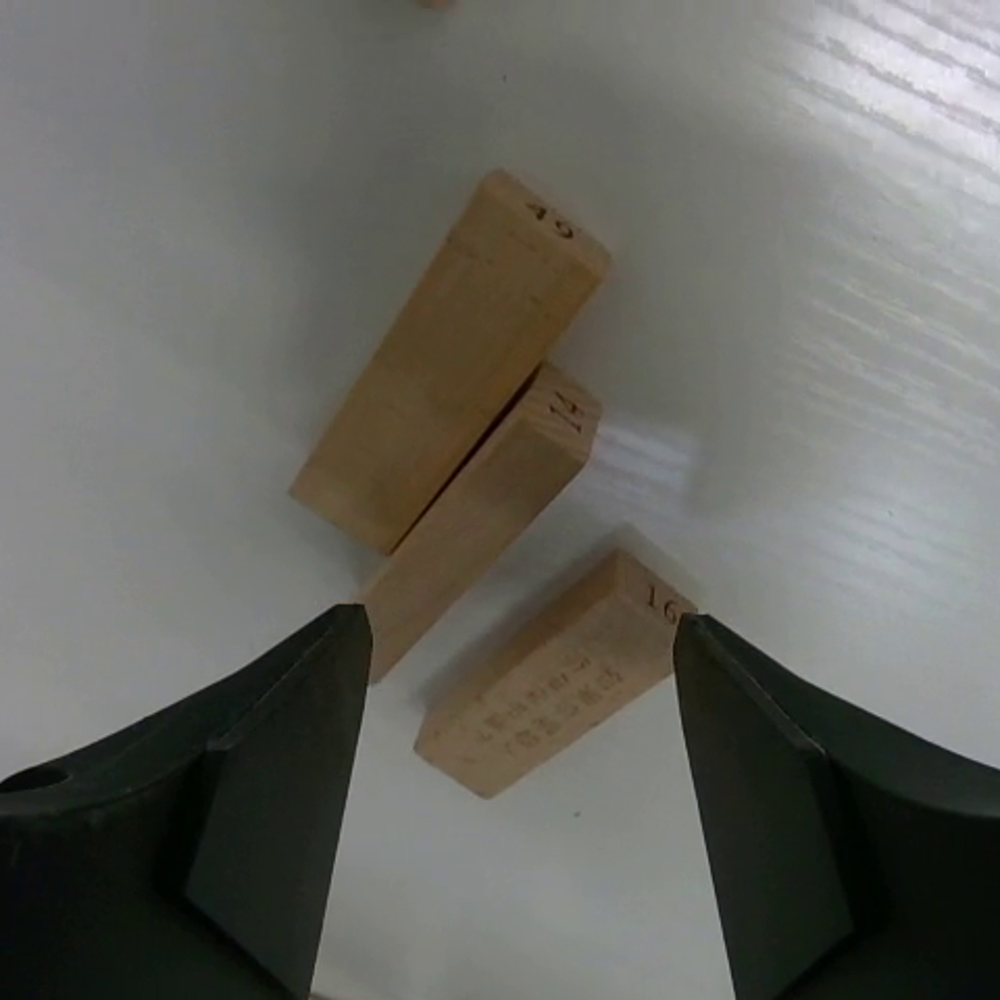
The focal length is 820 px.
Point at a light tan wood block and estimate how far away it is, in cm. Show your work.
Position in the image: (517, 269)
Opposite edges: (393, 330), (505, 405)
Apparent size = √((505 − 393)² + (405 − 330)²) = 135 px
Real size ≈ 2.4 cm
Distance from the camera = focal length × real size / apparent size = 820 × 2.4 / 135 = 14.6 cm
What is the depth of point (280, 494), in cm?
18.3
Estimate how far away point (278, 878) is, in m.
0.094
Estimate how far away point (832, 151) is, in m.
0.127
